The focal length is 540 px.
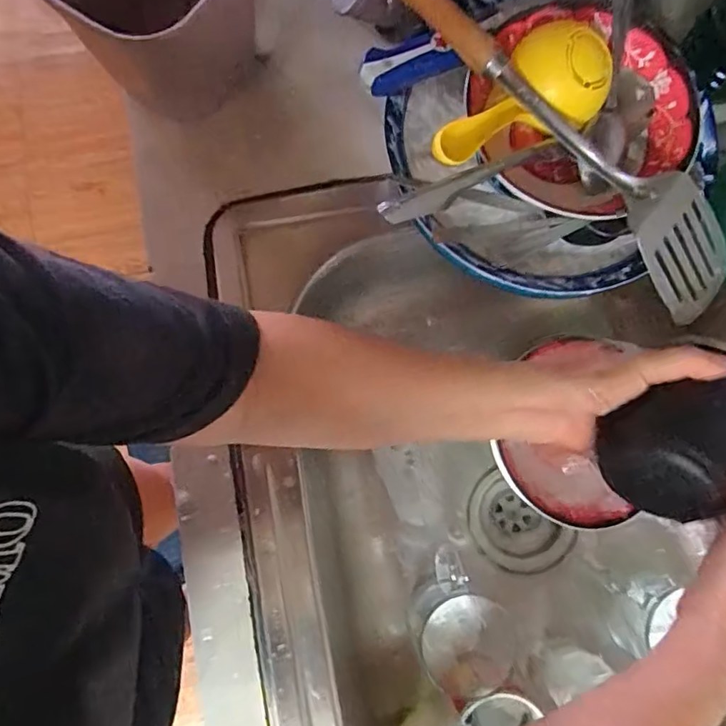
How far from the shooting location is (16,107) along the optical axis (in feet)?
4.43

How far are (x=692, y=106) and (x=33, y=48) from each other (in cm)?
180.1

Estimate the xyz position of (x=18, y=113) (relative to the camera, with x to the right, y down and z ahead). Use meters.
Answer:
(-0.878, -0.636, 1.352)

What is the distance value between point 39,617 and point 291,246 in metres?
0.32

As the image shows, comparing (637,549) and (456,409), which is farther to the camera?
(637,549)

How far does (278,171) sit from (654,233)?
295 millimetres

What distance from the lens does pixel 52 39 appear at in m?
1.52

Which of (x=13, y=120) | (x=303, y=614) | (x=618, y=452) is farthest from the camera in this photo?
(x=13, y=120)

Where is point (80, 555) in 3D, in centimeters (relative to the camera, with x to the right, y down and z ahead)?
(-14.5, 9.9, 27.4)

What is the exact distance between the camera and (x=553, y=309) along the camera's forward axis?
1.814 ft

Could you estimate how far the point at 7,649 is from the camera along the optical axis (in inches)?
8.96

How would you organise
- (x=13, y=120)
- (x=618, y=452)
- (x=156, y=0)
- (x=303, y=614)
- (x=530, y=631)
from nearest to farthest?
(x=618, y=452) → (x=303, y=614) → (x=156, y=0) → (x=530, y=631) → (x=13, y=120)

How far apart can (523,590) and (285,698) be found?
264mm

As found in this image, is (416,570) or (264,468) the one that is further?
(416,570)

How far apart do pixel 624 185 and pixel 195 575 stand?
1.384 ft

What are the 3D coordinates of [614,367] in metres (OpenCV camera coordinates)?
(0.169, 0.003, 0.362)

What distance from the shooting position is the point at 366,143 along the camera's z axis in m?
0.45

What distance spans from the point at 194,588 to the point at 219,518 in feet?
0.17

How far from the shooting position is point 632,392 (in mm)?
364

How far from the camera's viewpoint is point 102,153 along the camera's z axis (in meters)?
1.34

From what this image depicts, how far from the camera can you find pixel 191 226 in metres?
0.55

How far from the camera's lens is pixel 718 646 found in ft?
0.93
